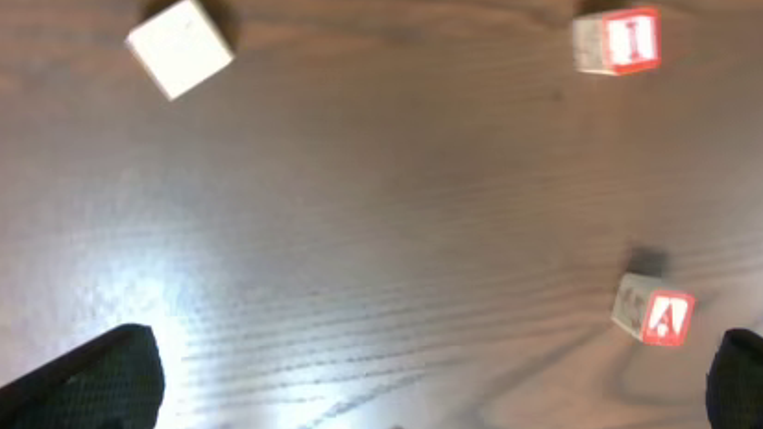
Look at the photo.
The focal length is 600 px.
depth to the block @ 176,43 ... 24.1cm
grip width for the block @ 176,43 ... 3.2cm
